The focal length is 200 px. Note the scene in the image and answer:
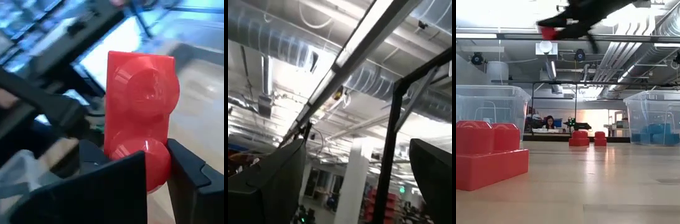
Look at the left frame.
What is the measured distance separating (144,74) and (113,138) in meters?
0.03

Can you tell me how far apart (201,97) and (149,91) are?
0.41m

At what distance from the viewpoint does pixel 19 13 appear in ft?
9.61

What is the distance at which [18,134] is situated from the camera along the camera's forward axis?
3.070 ft

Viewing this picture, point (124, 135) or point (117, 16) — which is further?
point (117, 16)

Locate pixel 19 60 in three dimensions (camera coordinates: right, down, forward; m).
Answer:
(-1.171, -0.668, 2.822)

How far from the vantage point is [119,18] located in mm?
808

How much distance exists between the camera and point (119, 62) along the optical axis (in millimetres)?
88

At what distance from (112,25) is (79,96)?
0.33 metres

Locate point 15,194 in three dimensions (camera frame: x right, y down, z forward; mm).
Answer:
(-219, 191, 508)

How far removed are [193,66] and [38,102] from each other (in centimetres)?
40.0

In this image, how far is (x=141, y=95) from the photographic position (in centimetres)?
8.2

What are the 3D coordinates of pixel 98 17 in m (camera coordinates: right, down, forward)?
(-0.051, -0.380, 0.831)

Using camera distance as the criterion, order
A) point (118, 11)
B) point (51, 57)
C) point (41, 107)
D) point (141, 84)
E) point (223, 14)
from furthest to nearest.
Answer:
point (223, 14), point (51, 57), point (118, 11), point (41, 107), point (141, 84)

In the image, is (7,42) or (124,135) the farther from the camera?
(7,42)

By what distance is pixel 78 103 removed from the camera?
0.49m

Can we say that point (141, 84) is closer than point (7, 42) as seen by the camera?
Yes

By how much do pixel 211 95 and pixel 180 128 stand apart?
0.11 metres

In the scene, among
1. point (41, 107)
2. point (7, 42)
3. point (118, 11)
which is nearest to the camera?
point (41, 107)

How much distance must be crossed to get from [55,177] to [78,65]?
1.671 feet

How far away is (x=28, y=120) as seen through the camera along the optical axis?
2.958 ft

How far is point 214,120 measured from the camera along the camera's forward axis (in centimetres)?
26.7

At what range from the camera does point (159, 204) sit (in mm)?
356
